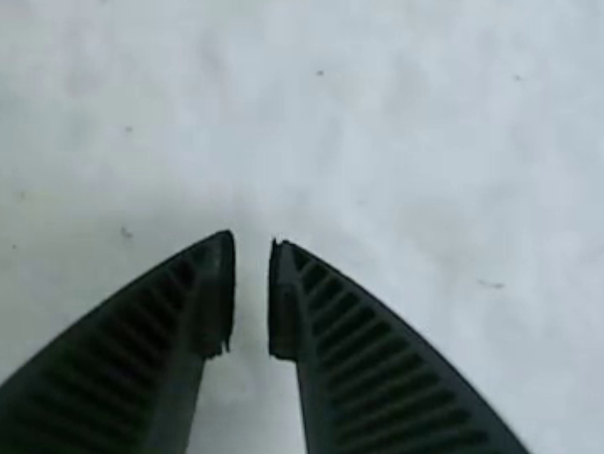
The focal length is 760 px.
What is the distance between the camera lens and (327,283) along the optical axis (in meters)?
0.123

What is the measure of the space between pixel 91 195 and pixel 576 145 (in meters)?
0.101

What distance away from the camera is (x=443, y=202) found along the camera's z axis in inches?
6.20

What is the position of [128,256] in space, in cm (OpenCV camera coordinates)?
(-3.6, 0.6, 15.6)

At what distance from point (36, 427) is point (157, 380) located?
0.69 inches

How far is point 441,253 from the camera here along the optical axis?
0.157 meters

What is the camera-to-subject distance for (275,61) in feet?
0.519

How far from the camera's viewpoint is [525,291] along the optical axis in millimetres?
157

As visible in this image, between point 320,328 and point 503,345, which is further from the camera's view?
point 503,345

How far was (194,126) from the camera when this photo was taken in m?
0.157

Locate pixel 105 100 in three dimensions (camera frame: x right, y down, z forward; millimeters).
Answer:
(-41, -27, 157)

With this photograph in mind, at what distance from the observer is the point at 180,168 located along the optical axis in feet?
0.514

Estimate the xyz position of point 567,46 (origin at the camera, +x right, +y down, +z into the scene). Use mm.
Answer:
(56, -38, 160)

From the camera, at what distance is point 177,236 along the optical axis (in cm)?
15.6

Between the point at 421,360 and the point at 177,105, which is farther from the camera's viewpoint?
the point at 177,105

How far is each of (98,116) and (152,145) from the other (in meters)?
0.013

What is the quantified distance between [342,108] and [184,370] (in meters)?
0.071

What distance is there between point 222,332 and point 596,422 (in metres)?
0.080

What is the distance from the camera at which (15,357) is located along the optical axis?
15.5 centimetres

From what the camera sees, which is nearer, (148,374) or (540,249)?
(148,374)
